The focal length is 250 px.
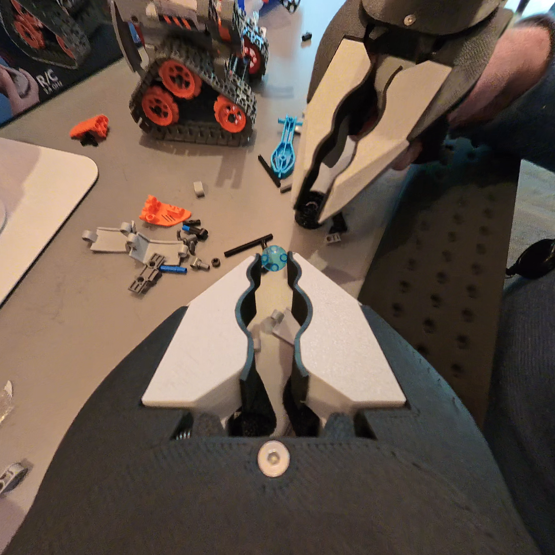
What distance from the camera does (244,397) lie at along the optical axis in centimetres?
7.3

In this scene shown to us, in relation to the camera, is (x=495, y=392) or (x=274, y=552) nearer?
(x=274, y=552)

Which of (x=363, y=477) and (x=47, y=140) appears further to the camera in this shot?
(x=47, y=140)

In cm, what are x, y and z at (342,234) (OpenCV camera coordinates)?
(6.2, -4.0, 24.0)

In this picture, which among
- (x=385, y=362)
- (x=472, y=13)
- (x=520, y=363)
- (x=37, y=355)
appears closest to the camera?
(x=385, y=362)

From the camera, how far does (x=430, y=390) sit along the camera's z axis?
2.56 inches

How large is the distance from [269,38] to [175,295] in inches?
16.78

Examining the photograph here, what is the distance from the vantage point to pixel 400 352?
2.98 inches

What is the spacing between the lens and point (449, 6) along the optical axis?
5.33 inches

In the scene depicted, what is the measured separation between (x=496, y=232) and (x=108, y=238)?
1.113 feet

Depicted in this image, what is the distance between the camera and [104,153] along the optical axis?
27.8 centimetres

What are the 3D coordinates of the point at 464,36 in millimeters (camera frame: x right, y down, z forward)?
(97, -125, 135)

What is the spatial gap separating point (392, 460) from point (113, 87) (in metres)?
0.458

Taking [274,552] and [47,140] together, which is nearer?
[274,552]

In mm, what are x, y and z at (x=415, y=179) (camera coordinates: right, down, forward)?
(133, -94, 247)

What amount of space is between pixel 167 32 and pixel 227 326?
0.293 meters

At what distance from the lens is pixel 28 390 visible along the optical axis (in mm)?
175

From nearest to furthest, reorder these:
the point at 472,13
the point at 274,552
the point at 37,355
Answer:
the point at 274,552 < the point at 472,13 < the point at 37,355

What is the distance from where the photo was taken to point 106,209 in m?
0.245

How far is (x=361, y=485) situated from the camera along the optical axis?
45 millimetres

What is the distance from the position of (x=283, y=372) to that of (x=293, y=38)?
483mm

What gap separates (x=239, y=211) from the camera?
24.9 centimetres

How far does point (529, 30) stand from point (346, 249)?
0.195 m
